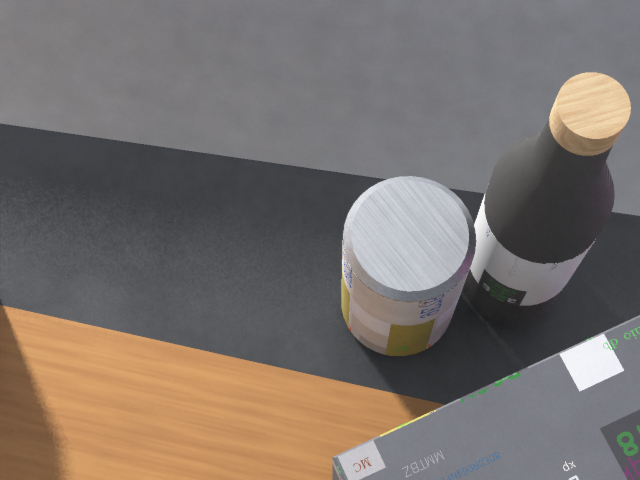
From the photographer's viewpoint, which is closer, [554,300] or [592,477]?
[592,477]

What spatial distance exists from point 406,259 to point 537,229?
0.066 m

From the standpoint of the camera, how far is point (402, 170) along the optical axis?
126.9 centimetres

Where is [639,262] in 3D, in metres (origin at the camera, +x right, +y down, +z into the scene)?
(0.191, 0.013, 0.685)

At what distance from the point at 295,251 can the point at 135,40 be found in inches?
18.27

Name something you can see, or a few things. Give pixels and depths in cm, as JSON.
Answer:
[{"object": "can", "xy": [404, 264], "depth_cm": 55.8}]

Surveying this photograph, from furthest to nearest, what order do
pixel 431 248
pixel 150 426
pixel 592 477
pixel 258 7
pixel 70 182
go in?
pixel 258 7 → pixel 70 182 → pixel 150 426 → pixel 431 248 → pixel 592 477

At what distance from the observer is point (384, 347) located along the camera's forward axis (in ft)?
2.126

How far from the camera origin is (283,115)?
1.184 meters

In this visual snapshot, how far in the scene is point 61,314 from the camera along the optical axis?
2.225 feet

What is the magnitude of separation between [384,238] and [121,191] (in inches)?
8.30

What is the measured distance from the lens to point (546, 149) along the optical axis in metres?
0.494

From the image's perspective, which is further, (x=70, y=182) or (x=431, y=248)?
(x=70, y=182)

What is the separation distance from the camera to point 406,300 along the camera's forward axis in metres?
0.556

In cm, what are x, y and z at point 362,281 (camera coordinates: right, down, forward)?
(2.1, 2.0, 55.9)

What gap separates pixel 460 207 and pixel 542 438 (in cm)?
16.4

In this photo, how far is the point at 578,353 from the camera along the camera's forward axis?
443 mm

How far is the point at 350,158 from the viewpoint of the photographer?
4.137ft
